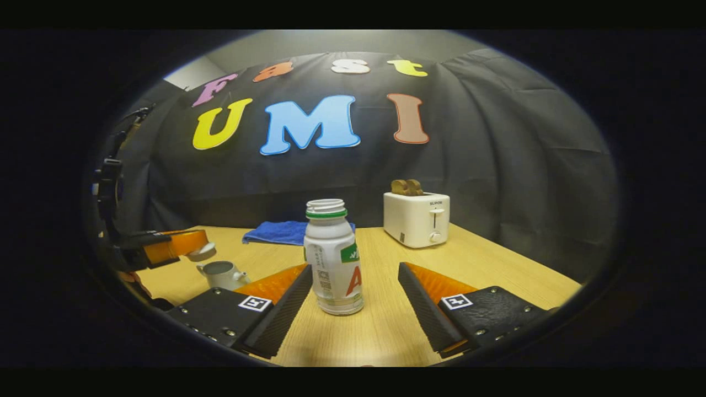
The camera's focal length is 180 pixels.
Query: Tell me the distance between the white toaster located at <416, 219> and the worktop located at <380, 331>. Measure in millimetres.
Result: Close to 293 mm.
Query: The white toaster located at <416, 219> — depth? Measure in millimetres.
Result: I'd estimate 387 mm.
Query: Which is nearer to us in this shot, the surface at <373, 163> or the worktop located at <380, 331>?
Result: The worktop located at <380, 331> is nearer.
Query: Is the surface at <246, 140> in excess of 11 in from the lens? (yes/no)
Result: Yes.
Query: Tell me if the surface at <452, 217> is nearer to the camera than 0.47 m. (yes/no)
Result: No.
